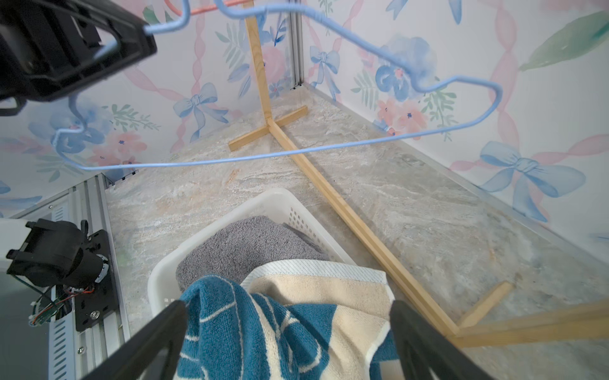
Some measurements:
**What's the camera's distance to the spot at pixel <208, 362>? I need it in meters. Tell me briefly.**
Approximately 0.185 m.

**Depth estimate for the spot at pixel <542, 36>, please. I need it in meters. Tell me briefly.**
Its depth is about 0.320 m.

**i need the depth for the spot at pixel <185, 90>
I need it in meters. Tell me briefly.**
Estimated at 0.633 m.

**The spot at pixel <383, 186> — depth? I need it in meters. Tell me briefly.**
0.503 m or so.

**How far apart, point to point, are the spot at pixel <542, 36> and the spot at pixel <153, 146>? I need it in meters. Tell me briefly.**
Approximately 0.886 m.

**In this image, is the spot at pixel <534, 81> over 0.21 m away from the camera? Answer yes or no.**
Yes.

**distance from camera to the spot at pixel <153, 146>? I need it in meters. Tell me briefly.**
Looks like 0.671 m.

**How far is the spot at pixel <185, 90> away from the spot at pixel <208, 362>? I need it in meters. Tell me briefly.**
About 0.658 m.

